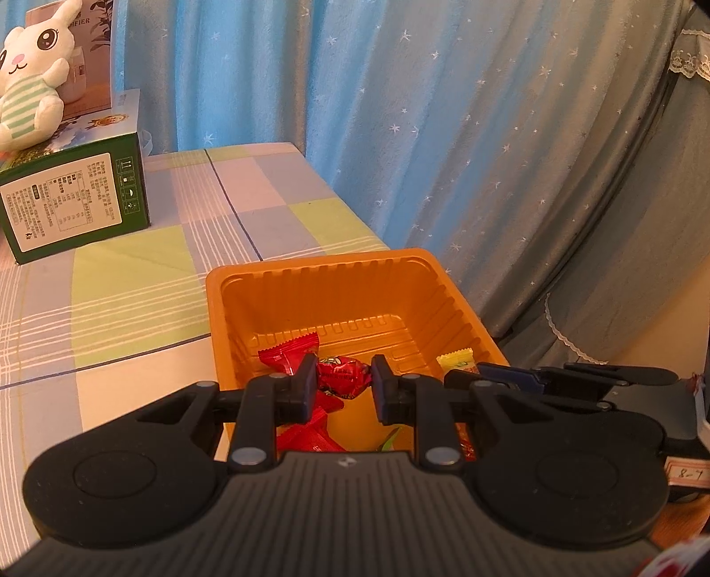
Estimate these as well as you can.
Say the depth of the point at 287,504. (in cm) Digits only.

4.7

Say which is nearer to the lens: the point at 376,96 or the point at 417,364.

point at 417,364

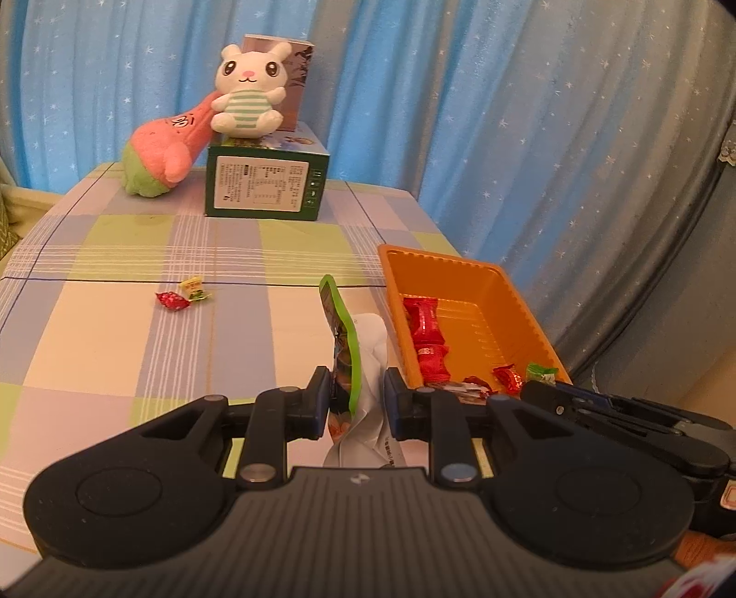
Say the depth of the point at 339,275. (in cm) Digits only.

50.9

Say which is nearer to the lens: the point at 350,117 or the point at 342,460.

point at 342,460

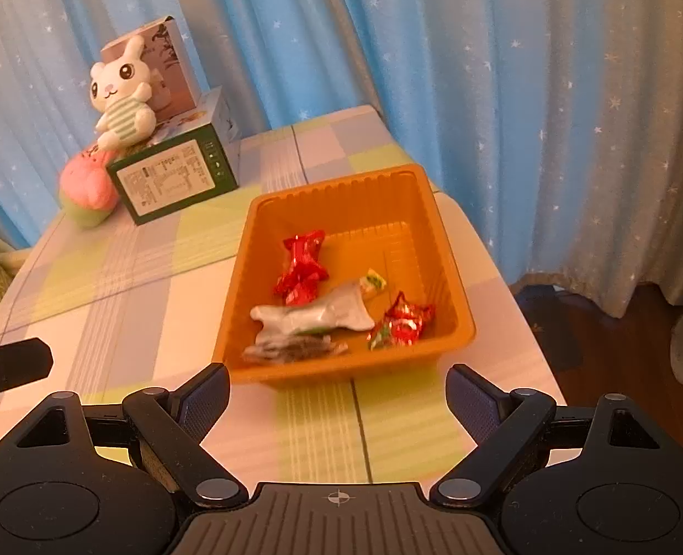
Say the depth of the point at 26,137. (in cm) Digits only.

98.4

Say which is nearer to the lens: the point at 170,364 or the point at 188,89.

point at 170,364

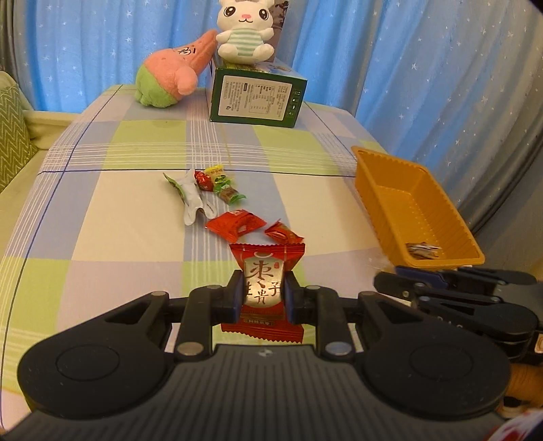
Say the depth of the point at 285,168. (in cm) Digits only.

46.2

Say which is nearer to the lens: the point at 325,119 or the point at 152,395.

point at 152,395

